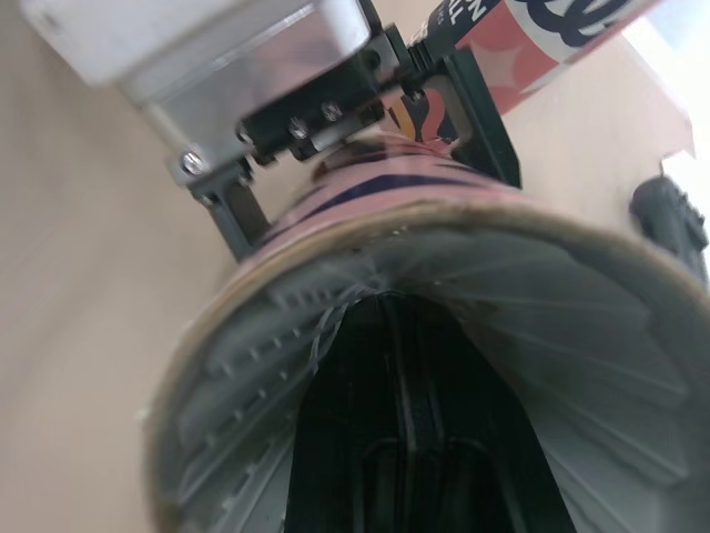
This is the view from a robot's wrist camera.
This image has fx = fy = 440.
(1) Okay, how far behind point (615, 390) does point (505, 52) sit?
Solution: I'd say 6 in.
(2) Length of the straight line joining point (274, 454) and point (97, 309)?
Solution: Close to 4 in.
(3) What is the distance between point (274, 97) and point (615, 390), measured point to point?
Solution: About 3 in apart.
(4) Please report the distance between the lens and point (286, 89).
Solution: 3 in, roughly.
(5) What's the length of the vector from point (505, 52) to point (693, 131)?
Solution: Best guess: 22 in.
